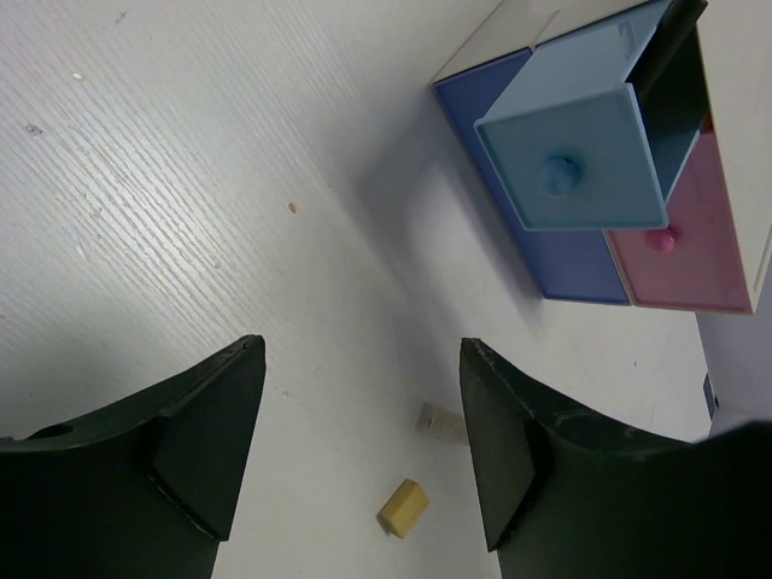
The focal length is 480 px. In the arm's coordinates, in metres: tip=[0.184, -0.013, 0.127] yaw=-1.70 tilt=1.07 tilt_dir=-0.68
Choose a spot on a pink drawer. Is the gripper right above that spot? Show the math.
Pink drawer: pixel (684, 265)
Spot straight below the gripper: (202, 320)
Gap right in the image: about 0.284 m
Gap up in the image: about 0.030 m
Image right, in the arm's axes = (cos(yaw), sin(yaw)) = (cos(-1.70), sin(-1.70)) = (-0.129, -0.992)
Image up, in the arm's axes = (-sin(yaw), cos(yaw)) = (0.992, -0.129)
Move = gap right * image right + gap up * image up = 0.284 * (-0.129, -0.992) + 0.030 * (0.992, -0.129) = (-0.007, -0.286) m
Goal = tip + move = (0.184, -0.013) + (-0.007, -0.286) = (0.177, -0.299) m
Distance to move = sqrt((-0.007)^2 + (-0.286)^2) = 0.286 m
Lined up (within 0.02 m)? 0.286 >= 0.02, so no
